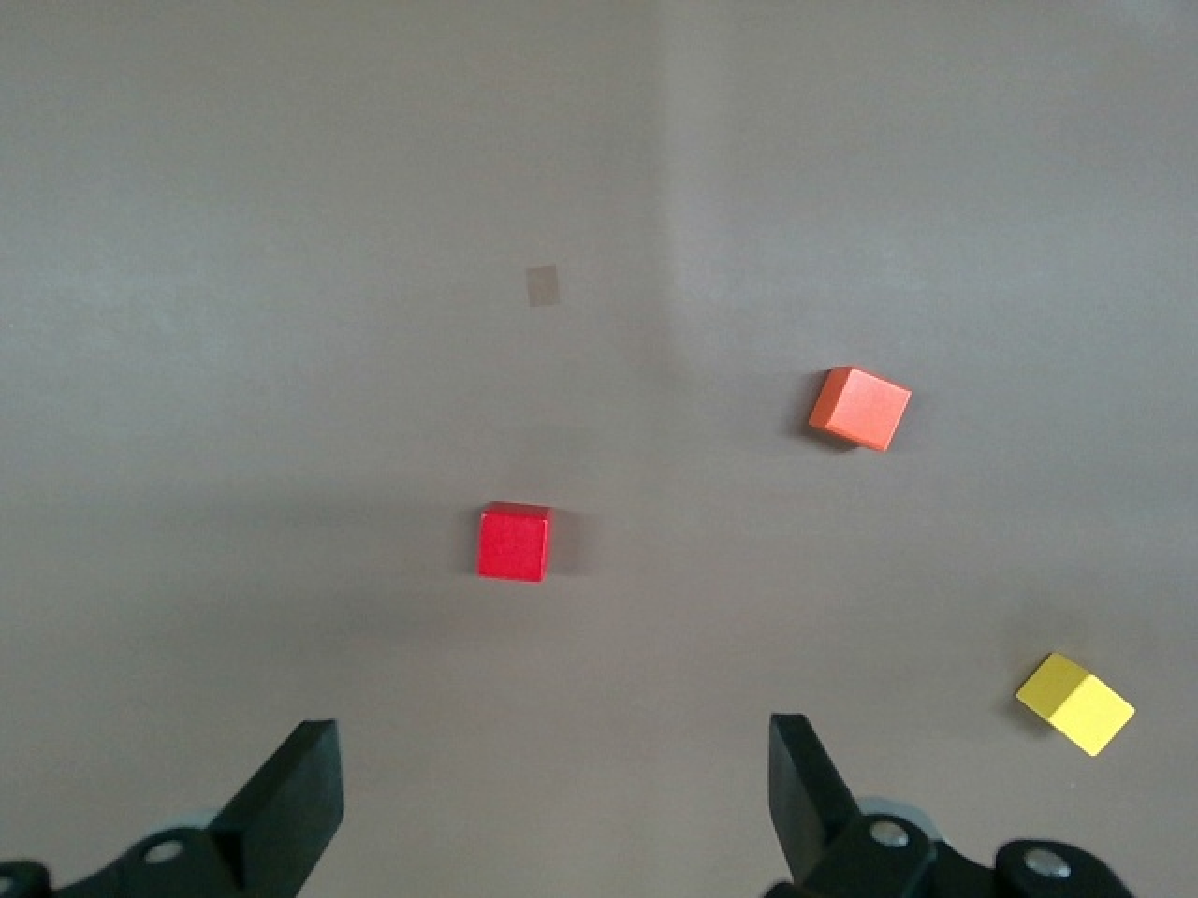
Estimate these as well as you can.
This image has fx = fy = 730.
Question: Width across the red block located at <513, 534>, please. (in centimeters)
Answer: ~5.3 cm

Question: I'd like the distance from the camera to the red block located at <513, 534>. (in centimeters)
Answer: ~53.5 cm

